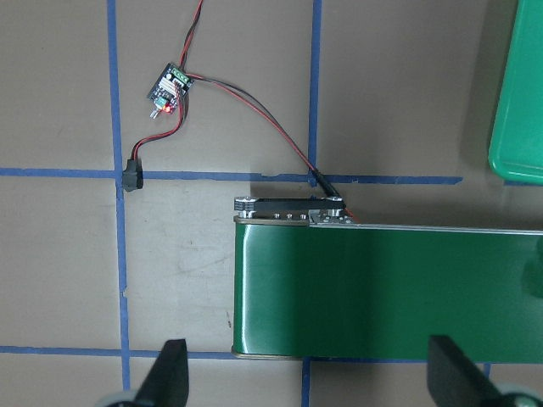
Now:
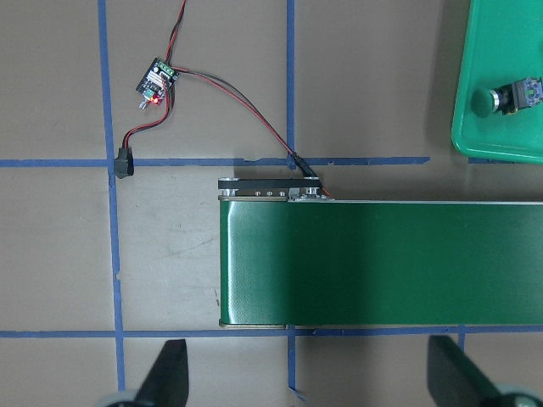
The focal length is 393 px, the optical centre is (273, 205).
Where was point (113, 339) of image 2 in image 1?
[119, 358]
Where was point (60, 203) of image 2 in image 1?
[65, 216]
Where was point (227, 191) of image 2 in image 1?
[244, 213]
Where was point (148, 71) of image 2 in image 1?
[160, 78]
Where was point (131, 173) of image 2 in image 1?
[140, 186]
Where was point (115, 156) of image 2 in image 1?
[124, 168]
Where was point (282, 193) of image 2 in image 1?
[302, 216]
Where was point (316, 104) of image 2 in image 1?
[341, 117]
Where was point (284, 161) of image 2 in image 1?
[305, 178]
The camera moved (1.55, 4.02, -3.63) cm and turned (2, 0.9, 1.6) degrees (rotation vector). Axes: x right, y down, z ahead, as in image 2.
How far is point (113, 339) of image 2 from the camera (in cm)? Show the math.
In image 1: (119, 358)
Lens distortion: small
Corrected for the turn = (119, 358) rotated by (-2, -0.9, -1.6) degrees = (114, 379)
Shift in y = 379 - 339 = 40 px
Pixels from centre = 379 - 205 = 174 px
Depth = (focal length * move down - pixels from centre * move ahead) / shift = (393 * 4.02 - 174 * (-3.63)) / 40 = (1579.86 - (-631.62)) / 40 = 2211.48 / 40 = 55.3 cm
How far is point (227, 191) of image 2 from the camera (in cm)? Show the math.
In image 1: (244, 213)
Lens distortion: small
Corrected for the turn = (244, 213) rotated by (-2, -0.9, -1.6) degrees = (238, 228)
Shift in y = 228 - 191 = 37 px
Pixels from centre = 228 - 205 = 23 px
Depth = (focal length * move down - pixels from centre * move ahead) / shift = (393 * 4.02 - 23 * (-3.63)) / 37 = (1579.86 - (-83.49)) / 37 = 1663.35 / 37 = 45.0 cm
